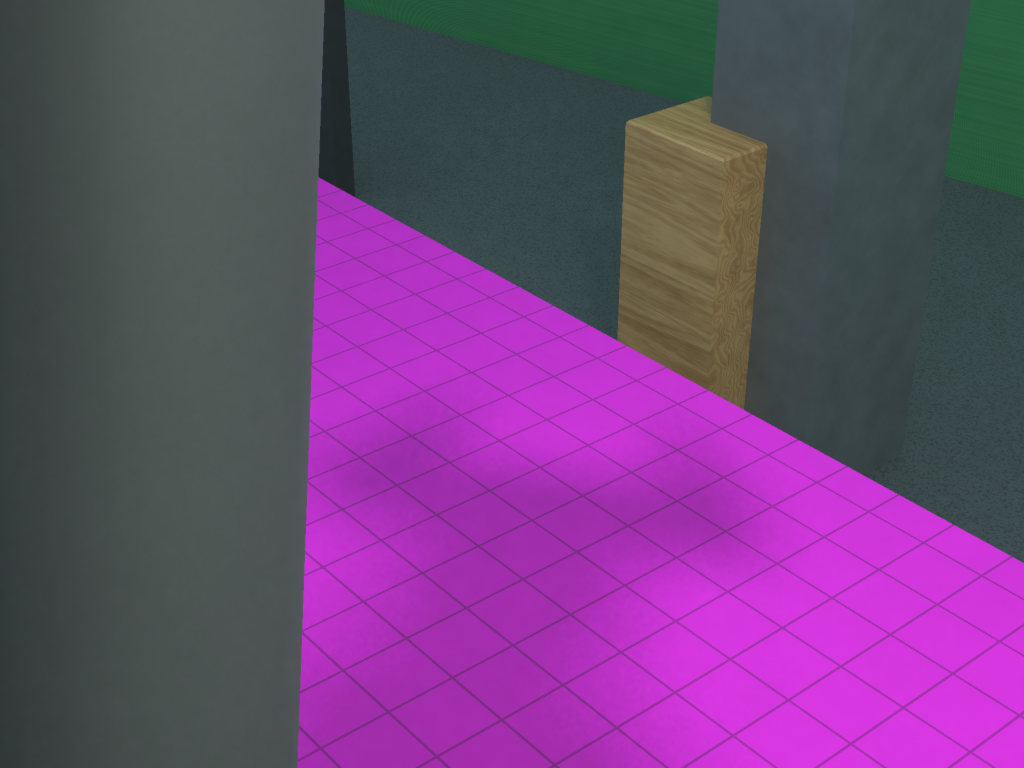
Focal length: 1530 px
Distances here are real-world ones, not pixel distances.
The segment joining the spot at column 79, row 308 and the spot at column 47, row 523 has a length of 3.4 cm.
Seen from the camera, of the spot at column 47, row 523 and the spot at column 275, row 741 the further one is the spot at column 275, row 741.
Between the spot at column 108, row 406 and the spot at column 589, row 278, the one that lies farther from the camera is the spot at column 589, row 278.
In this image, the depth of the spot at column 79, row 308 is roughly 21.1 cm.
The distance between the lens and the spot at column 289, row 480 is 24.2 cm.
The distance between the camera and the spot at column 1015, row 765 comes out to 63.5 cm.
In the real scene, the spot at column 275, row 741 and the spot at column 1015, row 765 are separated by 46.4 cm, point to point.
